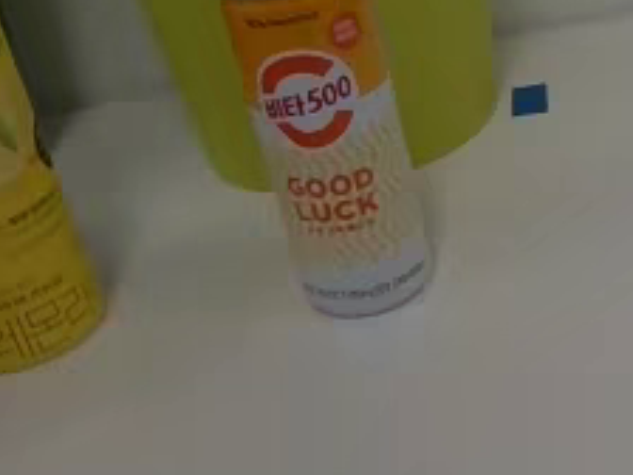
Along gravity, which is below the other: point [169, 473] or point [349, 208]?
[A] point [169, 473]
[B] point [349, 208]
[A]
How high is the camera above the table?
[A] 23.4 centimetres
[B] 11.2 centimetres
[A]
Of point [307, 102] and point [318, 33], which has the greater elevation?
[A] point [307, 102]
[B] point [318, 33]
[B]
